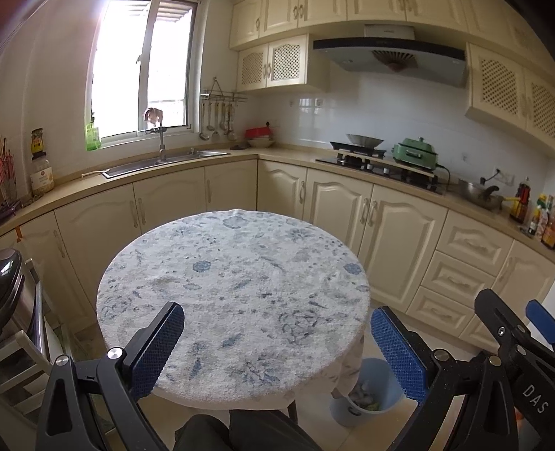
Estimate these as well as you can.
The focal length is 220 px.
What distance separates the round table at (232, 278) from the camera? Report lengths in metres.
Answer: 0.438m
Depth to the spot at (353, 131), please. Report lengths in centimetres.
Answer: 157.9cm
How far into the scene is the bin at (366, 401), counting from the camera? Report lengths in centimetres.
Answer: 67.6cm
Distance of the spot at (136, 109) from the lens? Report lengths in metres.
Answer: 1.312m
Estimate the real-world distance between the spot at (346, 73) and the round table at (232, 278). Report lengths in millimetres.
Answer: 1768mm
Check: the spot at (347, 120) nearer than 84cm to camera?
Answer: no
